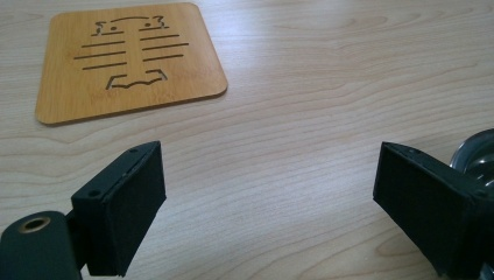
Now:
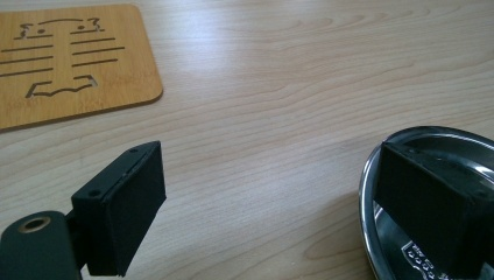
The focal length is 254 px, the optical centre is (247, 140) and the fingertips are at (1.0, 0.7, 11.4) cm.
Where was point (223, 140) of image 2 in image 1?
[288, 135]
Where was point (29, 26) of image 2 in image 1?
[103, 23]
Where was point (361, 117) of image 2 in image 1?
[425, 117]
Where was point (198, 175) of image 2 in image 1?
[268, 168]
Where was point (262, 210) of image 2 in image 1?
[332, 205]
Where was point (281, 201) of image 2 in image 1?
[349, 196]
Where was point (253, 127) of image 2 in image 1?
[316, 124]
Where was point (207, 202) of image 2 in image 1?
[278, 194]
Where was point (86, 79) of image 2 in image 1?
[157, 73]
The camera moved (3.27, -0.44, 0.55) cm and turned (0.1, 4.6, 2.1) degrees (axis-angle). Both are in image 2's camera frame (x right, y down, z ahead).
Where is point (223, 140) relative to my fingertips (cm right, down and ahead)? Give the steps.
Match in image 1: (288, 135)
Lens distortion: small
Without the rotation = (288, 135) rotated by (-0.1, -4.6, -2.1) degrees = (267, 134)
Shift in x = 267 - 223 = 44 px
Pixels from centre = 267 - 247 = 20 px
Depth = (focal length · move right - pixels from centre · move ahead) / shift = (254 · 3.27 - 20 · 0.55) / 44 = (830.58 - 11) / 44 = 819.58 / 44 = 18.6 cm
Right of the camera = (x - centre x) · depth / focal length = (223 - 247) · 18.6 / 254 = -1.8 cm
Down from the camera = (y - centre y) · depth / focal length = (140 - 140) · 18.6 / 254 = 0.0 cm
From the fingertips = (right, down, depth) - fingertips = (-1.8, 0.0, 18.6) - (1.0, 0.7, 11.4) = (-2.8, -0.7, 7.2) cm
Is that point where the fingertips would close? no
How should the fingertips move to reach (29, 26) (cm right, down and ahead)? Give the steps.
Match in image 1: (103, 23)
Lens distortion: small
Without the rotation = (103, 23) rotated by (-0.1, -4.6, -2.1) degrees = (70, 23)
Shift in x = 70 - 29 = 41 px
Pixels from centre = 70 - 247 = -177 px
Depth = (focal length · move right - pixels from centre · move ahead) / shift = (254 · 3.27 - (-177) · 0.55) / 41 = (830.58 - (-97.35)) / 41 = 927.93 / 41 = 22.6 cm
Right of the camera = (x - centre x) · depth / focal length = (29 - 247) · 22.6 / 254 = -19.4 cm
Down from the camera = (y - centre y) · depth / focal length = (26 - 140) · 22.6 / 254 = -10.1 cm
From the fingertips = (right, down, depth) - fingertips = (-19.4, -10.1, 22.6) - (1.0, 0.7, 11.4) = (-20.4, -10.8, 11.2) cm
Is that point where the fingertips would close? no
